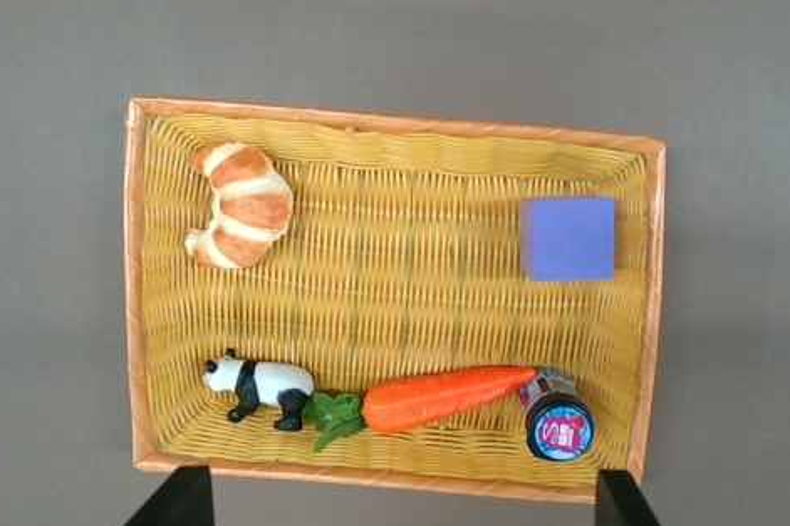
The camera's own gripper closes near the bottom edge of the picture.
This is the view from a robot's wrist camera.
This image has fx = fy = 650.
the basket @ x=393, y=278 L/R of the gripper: Left
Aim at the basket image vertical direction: Up
